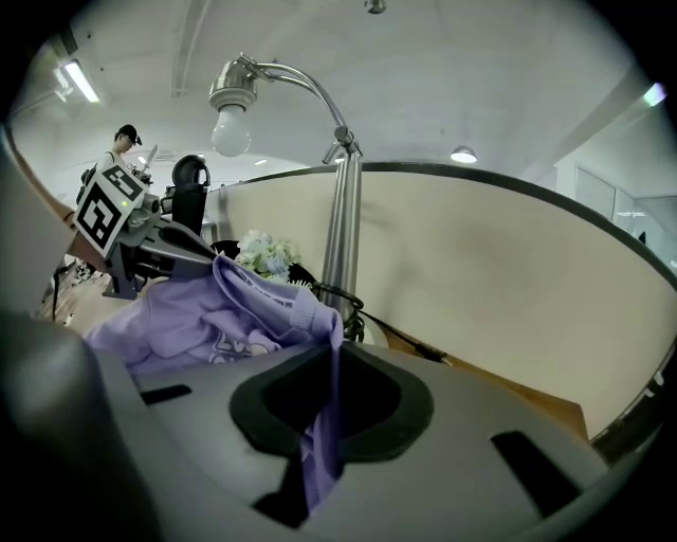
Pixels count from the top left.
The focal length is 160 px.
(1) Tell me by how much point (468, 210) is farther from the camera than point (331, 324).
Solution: 2.2 inches
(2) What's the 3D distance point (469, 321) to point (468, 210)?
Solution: 5.9 inches
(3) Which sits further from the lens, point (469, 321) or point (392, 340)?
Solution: point (392, 340)
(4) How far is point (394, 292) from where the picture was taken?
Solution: 9.8 inches
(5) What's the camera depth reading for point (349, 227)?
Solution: 5.3 inches
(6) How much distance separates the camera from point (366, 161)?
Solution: 9.7 inches
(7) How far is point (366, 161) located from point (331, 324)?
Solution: 10.5 inches
